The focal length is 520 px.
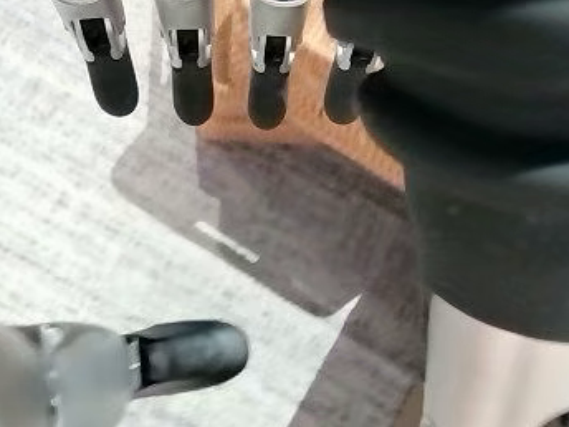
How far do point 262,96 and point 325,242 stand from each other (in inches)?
16.01

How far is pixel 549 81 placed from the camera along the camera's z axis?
51mm

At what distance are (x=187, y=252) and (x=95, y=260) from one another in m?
0.098

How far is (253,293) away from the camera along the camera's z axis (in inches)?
21.38

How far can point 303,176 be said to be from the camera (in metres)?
0.583

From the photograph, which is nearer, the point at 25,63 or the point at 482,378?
the point at 482,378

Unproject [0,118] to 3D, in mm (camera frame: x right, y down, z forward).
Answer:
(-311, -105, 529)

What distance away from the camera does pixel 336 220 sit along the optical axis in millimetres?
579

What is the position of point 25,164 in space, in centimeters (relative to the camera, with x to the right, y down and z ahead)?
(-27.9, -5.3, 52.3)

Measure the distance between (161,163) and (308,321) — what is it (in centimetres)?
23.6

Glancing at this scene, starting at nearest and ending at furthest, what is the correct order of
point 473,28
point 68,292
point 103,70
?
point 473,28 → point 103,70 → point 68,292

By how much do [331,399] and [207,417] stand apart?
0.425ft

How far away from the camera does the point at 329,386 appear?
1.760ft

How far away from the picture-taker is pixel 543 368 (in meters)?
0.068

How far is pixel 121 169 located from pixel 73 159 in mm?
53

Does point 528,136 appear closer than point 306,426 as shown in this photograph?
Yes

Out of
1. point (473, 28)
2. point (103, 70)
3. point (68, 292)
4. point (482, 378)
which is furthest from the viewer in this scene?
point (68, 292)

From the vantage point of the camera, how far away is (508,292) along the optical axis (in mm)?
65

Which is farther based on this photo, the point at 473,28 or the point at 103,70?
the point at 103,70

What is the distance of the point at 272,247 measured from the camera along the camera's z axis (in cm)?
55.8

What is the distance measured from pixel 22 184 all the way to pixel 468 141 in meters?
0.550

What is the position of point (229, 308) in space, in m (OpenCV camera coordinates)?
(-0.059, 0.101, 0.535)

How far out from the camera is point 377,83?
0.067 m
